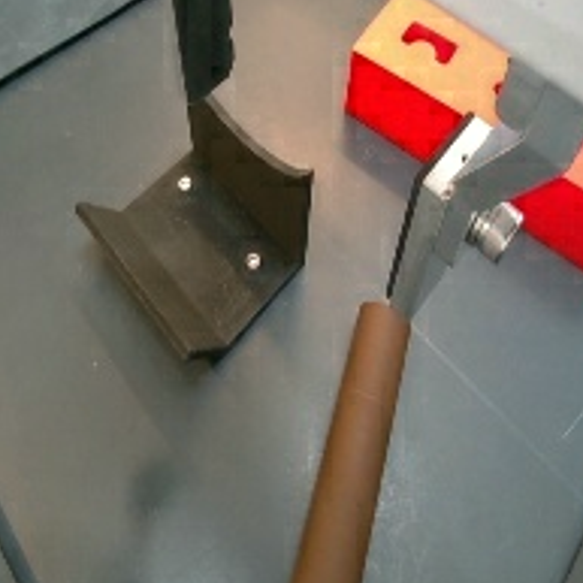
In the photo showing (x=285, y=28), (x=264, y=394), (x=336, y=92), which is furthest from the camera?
(x=285, y=28)

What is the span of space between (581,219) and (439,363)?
12.8 centimetres

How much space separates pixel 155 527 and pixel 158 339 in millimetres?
90

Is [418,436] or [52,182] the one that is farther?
[52,182]

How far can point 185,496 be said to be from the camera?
0.906 ft

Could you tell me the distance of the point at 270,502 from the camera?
0.277 meters

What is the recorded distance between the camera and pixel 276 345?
12.51 inches

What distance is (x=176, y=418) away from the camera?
294 mm

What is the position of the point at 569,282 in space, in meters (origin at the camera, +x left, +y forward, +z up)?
(-0.202, 0.348, 0.005)

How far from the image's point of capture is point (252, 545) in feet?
0.879

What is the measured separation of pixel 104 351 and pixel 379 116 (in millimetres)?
256

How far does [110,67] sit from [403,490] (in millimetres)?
365

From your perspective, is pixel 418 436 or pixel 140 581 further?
pixel 418 436

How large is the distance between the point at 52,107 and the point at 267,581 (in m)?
0.339

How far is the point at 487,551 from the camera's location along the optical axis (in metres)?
0.272

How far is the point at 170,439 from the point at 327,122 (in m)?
0.237

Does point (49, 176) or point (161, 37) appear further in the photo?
point (161, 37)

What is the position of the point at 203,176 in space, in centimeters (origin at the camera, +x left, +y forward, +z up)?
(6.9, 36.5, 6.8)

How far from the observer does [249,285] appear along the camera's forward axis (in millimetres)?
327

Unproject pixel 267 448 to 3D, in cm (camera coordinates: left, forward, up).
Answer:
(1.5, 29.0, -7.1)

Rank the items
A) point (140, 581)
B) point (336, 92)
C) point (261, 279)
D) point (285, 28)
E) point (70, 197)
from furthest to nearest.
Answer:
point (285, 28) > point (336, 92) > point (70, 197) > point (261, 279) > point (140, 581)

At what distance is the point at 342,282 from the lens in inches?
13.38

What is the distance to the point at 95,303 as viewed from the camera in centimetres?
32.4
